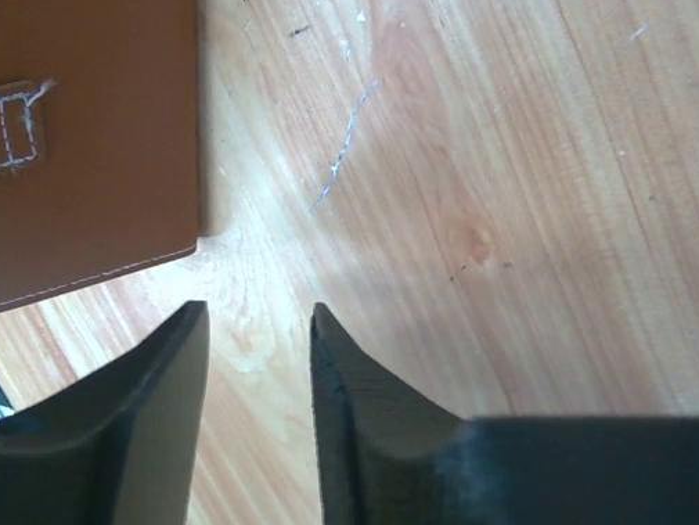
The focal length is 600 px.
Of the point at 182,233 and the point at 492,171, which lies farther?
the point at 182,233

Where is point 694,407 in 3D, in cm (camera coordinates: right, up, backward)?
(8.0, -3.4, -15.1)

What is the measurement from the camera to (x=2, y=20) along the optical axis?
126 millimetres

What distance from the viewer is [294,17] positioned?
150 mm

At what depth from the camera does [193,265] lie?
200 millimetres

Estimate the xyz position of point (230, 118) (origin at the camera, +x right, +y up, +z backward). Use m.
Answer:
(-0.035, 0.042, -0.170)

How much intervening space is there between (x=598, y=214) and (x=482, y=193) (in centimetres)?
2.6

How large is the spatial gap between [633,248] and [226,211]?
112 mm

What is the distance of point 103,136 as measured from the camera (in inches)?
6.05

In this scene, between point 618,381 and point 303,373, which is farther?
point 303,373

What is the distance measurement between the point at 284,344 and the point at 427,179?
3.01 inches

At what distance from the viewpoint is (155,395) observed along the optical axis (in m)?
0.09

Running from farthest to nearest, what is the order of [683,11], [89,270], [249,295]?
[249,295] > [89,270] > [683,11]

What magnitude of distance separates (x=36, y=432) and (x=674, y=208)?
12.9cm

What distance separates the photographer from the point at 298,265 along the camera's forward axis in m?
0.18

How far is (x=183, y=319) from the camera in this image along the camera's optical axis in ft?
0.41

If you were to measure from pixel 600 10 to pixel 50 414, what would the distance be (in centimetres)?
12.5

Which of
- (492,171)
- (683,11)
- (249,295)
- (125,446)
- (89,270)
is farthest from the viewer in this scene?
(249,295)

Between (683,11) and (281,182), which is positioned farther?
(281,182)

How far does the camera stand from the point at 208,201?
7.31 inches

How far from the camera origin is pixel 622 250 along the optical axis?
0.468 feet

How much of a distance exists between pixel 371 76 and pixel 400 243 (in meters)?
0.04

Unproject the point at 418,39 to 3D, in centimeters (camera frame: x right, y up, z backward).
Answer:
(1.6, 5.3, -14.1)
